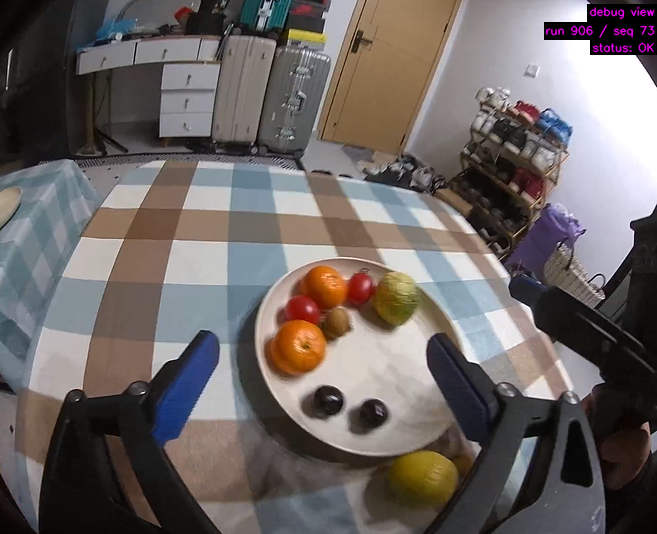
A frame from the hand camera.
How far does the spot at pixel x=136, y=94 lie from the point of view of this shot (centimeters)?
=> 124.2
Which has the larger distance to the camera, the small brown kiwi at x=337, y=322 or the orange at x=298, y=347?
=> small brown kiwi
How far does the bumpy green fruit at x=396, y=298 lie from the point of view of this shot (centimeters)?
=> 23.8
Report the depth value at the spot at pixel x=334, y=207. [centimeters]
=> 40.9
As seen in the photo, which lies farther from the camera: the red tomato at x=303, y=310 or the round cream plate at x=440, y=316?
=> round cream plate
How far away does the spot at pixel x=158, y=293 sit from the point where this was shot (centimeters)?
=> 20.9
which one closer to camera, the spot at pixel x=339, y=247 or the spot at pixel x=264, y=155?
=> spot at pixel x=339, y=247
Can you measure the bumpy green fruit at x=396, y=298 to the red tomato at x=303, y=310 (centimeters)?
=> 8.8
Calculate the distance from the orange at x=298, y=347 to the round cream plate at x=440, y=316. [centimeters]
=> 16.6
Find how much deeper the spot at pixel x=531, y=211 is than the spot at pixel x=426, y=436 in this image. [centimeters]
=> 105.6
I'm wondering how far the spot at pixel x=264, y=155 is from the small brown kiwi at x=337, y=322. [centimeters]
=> 165.4
